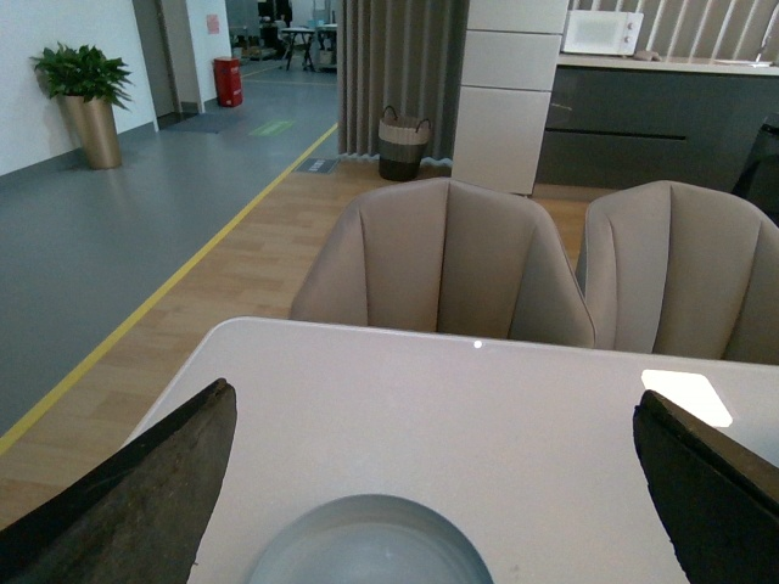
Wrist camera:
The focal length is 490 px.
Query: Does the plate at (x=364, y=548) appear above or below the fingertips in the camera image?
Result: below
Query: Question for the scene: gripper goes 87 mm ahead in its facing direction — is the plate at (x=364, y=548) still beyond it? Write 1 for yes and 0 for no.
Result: 1
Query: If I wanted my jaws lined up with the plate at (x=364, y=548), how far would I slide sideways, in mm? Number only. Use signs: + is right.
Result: -30
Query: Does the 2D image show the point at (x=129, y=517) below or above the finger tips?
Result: below
